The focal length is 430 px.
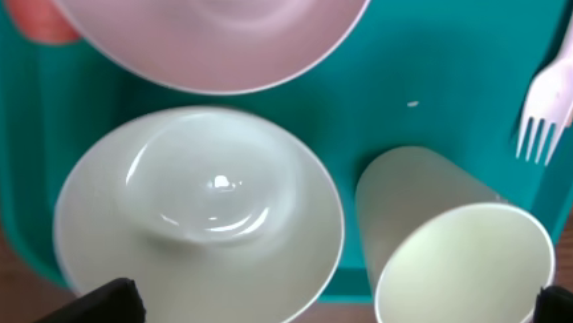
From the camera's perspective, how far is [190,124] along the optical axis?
8.43 inches

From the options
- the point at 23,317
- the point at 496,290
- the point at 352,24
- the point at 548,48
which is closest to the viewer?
the point at 352,24

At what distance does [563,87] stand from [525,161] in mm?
48

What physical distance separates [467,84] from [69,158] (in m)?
0.205

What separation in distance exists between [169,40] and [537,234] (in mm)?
167

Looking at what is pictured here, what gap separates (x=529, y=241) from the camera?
6.57 inches

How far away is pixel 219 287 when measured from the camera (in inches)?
9.15

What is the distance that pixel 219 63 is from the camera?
0.180 metres

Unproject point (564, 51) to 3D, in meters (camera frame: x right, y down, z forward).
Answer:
(0.143, -0.057, 0.205)

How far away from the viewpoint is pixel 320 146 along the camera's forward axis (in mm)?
228

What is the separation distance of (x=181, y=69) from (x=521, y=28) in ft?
0.553

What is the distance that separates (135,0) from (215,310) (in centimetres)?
14.9

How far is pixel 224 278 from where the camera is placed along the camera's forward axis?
0.772 feet

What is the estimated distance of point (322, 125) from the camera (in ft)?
0.734

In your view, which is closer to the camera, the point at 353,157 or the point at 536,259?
the point at 536,259

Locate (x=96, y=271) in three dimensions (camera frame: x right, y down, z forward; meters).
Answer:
(-0.083, 0.048, 0.202)

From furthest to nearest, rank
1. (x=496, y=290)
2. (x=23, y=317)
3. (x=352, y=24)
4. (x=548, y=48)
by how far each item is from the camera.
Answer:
1. (x=23, y=317)
2. (x=548, y=48)
3. (x=496, y=290)
4. (x=352, y=24)

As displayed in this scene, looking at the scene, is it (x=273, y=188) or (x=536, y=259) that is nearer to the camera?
(x=536, y=259)

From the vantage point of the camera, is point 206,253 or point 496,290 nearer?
point 496,290

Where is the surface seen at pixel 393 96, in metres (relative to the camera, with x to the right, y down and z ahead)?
(0.056, -0.034, 0.219)

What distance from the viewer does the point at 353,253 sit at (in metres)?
0.258

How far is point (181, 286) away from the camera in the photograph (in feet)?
0.748

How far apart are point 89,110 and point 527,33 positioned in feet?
0.726
